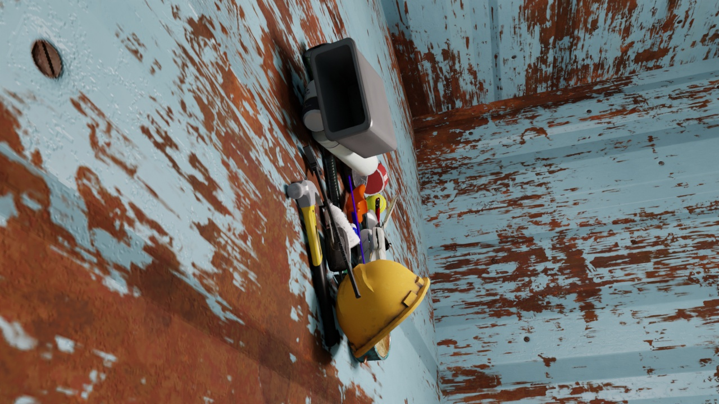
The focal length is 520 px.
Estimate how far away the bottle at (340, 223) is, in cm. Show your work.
Edge pixels: (324, 212), (354, 246)
Actual size parallel to the image plane ≈ 9.9 cm
Size in the image = √((354 - 324)² + (246 - 212)²) = 45 px
Distance from the camera = focal length · actual size / size in the image = 520 · 9.9 / 45 = 114.4 cm
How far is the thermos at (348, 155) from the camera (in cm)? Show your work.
Edge pixels: (312, 135), (377, 166)
Actual size parallel to the image plane ≈ 17.1 cm
Size in the image = √((377 - 312)² + (166 - 135)²) = 72 px
Distance from the camera = focal length · actual size / size in the image = 520 · 17.1 / 72 = 123.5 cm
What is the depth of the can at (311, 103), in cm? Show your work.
Edge pixels: (309, 82), (318, 131)
Actual size parallel to the image plane ≈ 10.8 cm
Size in the image = √((318 - 309)² + (131 - 82)²) = 50 px
Distance from the camera = focal length · actual size / size in the image = 520 · 10.8 / 50 = 112.3 cm
